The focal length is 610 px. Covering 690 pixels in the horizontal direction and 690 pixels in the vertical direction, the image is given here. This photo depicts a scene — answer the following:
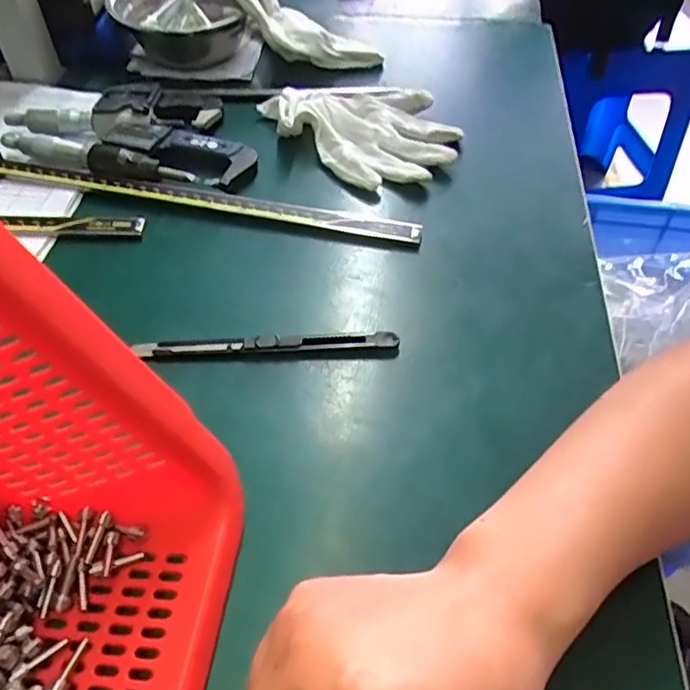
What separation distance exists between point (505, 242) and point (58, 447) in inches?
11.35

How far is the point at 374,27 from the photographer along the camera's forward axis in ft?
1.931

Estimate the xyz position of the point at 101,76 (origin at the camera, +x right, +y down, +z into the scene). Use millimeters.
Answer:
(-206, -228, 516)

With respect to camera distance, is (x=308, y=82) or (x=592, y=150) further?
(x=592, y=150)

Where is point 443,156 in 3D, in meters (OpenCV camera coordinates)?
(0.070, -0.134, 0.432)

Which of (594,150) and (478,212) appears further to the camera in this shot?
(594,150)

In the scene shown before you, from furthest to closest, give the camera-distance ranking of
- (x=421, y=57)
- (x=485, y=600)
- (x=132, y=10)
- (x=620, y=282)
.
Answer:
(x=620, y=282) → (x=421, y=57) → (x=132, y=10) → (x=485, y=600)

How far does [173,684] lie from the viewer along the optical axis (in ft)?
0.758

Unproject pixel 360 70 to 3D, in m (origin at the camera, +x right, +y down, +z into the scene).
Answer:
(0.013, -0.225, 0.497)

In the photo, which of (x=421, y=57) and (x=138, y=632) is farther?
(x=421, y=57)

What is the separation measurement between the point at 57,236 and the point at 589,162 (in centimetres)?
145.5

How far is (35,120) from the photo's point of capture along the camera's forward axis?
44.6 cm

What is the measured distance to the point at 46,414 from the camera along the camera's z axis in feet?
0.756

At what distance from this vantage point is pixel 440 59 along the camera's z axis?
599 mm

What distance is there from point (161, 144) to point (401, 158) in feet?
0.567

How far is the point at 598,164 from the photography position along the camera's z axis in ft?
5.111

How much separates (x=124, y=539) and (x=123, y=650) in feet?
0.150

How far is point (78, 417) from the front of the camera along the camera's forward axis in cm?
23.2

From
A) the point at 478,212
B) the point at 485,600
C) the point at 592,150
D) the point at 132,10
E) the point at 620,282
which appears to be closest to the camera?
the point at 485,600

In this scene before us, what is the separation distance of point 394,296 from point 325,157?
132 mm

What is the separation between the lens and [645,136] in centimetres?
129.6

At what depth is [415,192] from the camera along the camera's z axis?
43.0 centimetres

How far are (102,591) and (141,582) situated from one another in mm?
17
